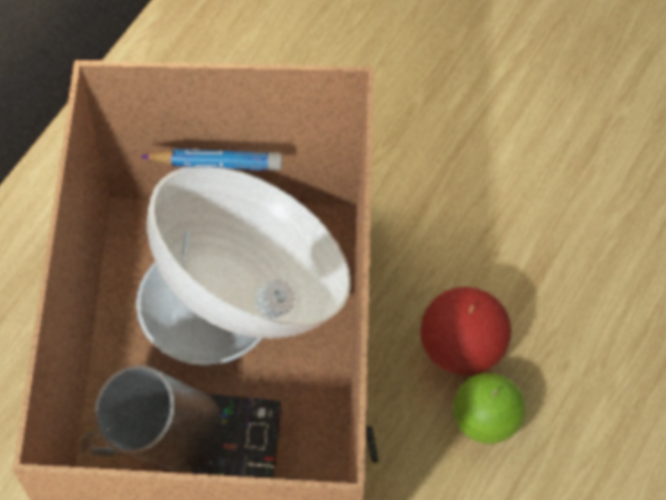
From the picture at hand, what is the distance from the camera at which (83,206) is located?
1.145 meters

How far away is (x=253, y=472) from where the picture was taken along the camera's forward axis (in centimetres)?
112.0

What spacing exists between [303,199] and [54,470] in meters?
0.462

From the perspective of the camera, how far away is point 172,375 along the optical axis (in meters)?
1.197

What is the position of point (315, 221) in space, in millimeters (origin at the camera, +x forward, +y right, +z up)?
(1208, -17, 27)

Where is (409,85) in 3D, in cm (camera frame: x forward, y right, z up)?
(137.5, 7.8, 17.3)

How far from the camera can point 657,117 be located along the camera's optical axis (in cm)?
136.0

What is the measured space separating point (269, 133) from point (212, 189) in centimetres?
7.4

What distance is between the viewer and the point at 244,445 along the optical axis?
113.2 cm

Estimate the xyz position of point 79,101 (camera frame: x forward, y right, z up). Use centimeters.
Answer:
(111.2, -22.3, 13.2)

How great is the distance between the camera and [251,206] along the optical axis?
47.90 inches

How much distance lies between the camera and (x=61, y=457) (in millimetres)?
1082

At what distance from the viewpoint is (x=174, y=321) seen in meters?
1.220

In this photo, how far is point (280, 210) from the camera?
121.8 centimetres
